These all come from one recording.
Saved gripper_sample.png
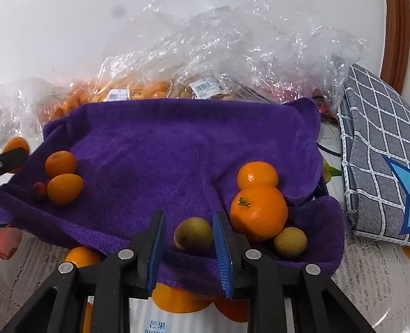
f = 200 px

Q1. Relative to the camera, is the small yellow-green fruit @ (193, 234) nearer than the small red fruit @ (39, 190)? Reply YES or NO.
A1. YES

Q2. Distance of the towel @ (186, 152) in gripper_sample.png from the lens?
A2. 223 mm

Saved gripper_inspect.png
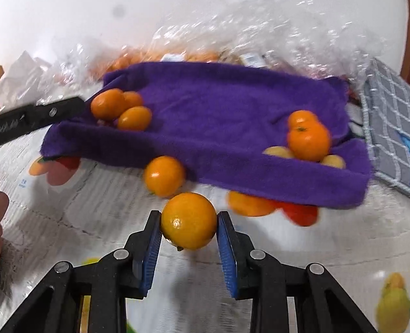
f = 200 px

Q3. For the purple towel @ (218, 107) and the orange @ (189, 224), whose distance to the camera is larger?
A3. The purple towel

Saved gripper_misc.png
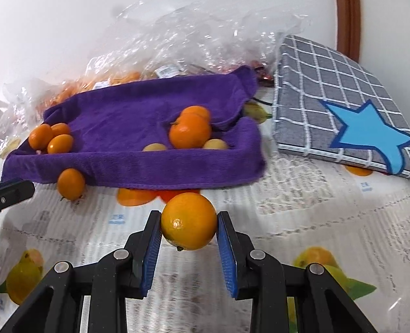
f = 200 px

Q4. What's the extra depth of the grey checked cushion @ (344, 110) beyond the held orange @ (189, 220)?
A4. 124 mm

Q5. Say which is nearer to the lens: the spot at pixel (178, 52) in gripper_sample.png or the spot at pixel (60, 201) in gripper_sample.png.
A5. The spot at pixel (60, 201) in gripper_sample.png

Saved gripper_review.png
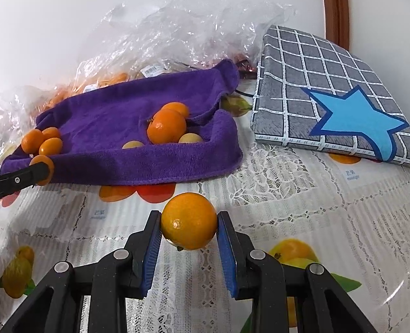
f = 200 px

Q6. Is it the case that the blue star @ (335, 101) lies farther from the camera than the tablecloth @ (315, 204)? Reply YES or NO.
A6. YES

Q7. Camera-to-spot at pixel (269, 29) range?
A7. 313 mm

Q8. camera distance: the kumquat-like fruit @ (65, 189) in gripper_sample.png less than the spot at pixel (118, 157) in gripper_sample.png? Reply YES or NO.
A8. YES

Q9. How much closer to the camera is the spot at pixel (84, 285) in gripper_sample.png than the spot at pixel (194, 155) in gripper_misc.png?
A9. 103 mm

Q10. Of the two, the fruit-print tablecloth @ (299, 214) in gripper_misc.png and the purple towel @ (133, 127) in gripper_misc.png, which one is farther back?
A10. The purple towel

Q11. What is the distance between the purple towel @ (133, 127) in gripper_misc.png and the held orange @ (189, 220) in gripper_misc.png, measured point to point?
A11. 204 mm

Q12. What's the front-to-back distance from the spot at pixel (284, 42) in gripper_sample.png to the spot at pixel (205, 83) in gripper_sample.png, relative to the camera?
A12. 58 mm

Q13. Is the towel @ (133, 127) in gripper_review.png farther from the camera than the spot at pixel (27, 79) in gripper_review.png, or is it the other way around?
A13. The spot at pixel (27, 79) in gripper_review.png

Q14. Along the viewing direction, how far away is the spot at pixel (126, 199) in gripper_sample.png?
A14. 179 mm

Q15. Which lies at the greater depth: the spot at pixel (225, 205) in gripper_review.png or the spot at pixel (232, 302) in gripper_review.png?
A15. The spot at pixel (225, 205) in gripper_review.png

